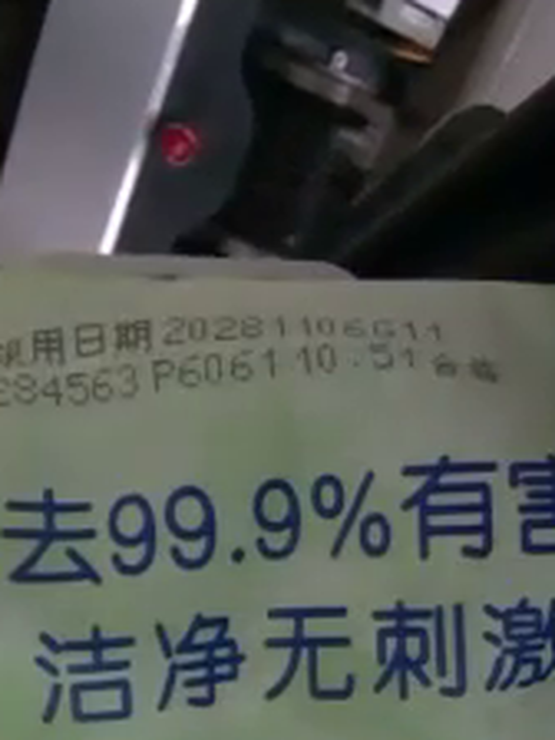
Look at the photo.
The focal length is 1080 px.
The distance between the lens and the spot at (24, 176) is 87.4 cm.
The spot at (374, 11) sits 95.7 cm from the camera.
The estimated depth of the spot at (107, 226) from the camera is 91.8 cm.
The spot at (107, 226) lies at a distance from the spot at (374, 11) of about 27.7 cm.
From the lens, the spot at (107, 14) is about 85.3 cm away.
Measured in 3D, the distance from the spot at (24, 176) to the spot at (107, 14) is 12.7 cm.
